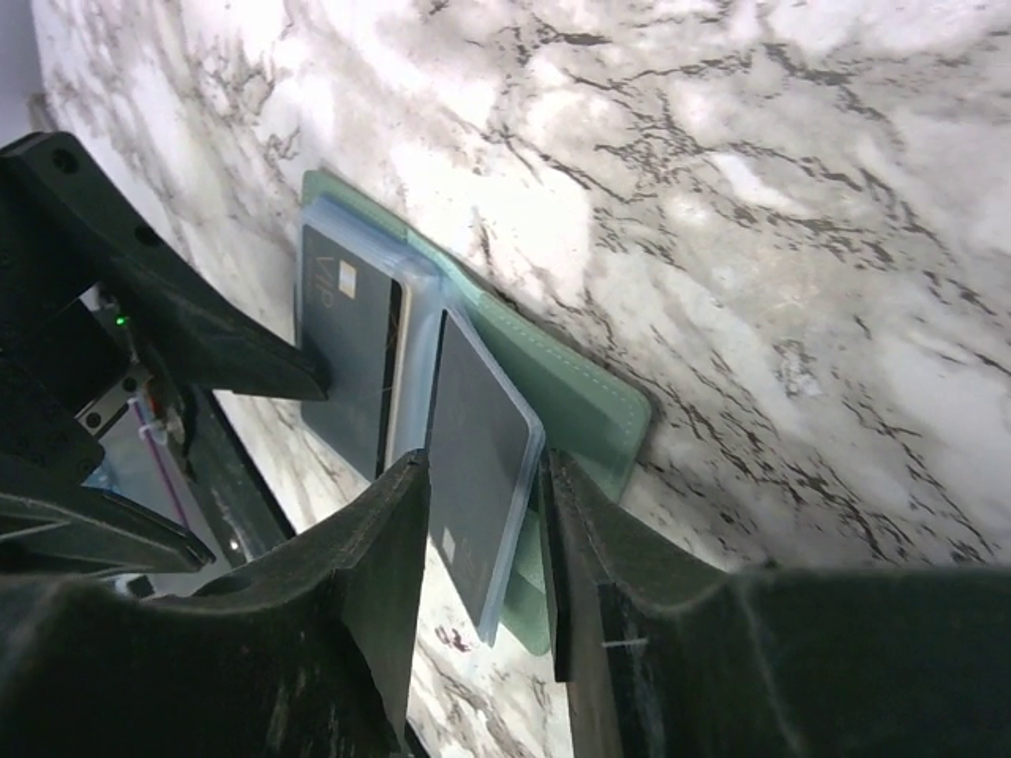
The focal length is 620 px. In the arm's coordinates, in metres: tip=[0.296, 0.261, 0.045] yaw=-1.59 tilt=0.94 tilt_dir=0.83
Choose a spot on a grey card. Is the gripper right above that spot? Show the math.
Grey card: pixel (485, 435)
Spot straight below the gripper: (518, 451)
Gap right in the image ≈ -0.017 m
Gap up in the image ≈ -0.001 m
Image right, in the arm's axes = (cos(yaw), sin(yaw)) = (cos(-1.59), sin(-1.59)) = (-0.019, -1.000)
Image up, in the arm's axes = (-sin(yaw), cos(yaw)) = (1.000, -0.019)
Move = gap right * image right + gap up * image up = -0.017 * (-0.019, -1.000) + (-0.001) * (1.000, -0.019) = (-0.001, 0.017) m
Goal = tip + move = (0.296, 0.261) + (-0.001, 0.017) = (0.295, 0.278) m
Distance to move = sqrt((-0.001)^2 + 0.017^2) = 0.017 m
Lined up (within 0.02 m)? 0.017 < 0.02, so yes
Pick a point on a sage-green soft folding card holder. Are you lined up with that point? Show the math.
Sage-green soft folding card holder: pixel (594, 417)
Spot straight below the gripper: (518, 451)
Gap right in the image ≈ 0.010 m
Gap up in the image ≈ 0.006 m
Image right, in the arm's axes = (cos(yaw), sin(yaw)) = (cos(-1.59), sin(-1.59)) = (-0.019, -1.000)
Image up, in the arm's axes = (-sin(yaw), cos(yaw)) = (1.000, -0.019)
Move = gap right * image right + gap up * image up = 0.010 * (-0.019, -1.000) + 0.006 * (1.000, -0.019) = (0.006, -0.010) m
Goal = tip + move = (0.296, 0.261) + (0.006, -0.010) = (0.302, 0.251) m
Distance to move = sqrt(0.006^2 + (-0.010)^2) = 0.012 m
Lined up (within 0.02 m)? 0.012 < 0.02, so yes
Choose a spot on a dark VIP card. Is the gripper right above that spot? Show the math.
Dark VIP card: pixel (353, 303)
Spot straight below the gripper: (518, 451)
Gap right in the image ≈ -0.080 m
Gap up in the image ≈ 0.028 m
Image right, in the arm's axes = (cos(yaw), sin(yaw)) = (cos(-1.59), sin(-1.59)) = (-0.019, -1.000)
Image up, in the arm's axes = (-sin(yaw), cos(yaw)) = (1.000, -0.019)
Move = gap right * image right + gap up * image up = -0.080 * (-0.019, -1.000) + 0.028 * (1.000, -0.019) = (0.030, 0.079) m
Goal = tip + move = (0.296, 0.261) + (0.030, 0.079) = (0.326, 0.340) m
Distance to move = sqrt(0.030^2 + 0.079^2) = 0.085 m
Lined up (within 0.02 m)? 0.085 >= 0.02, so no
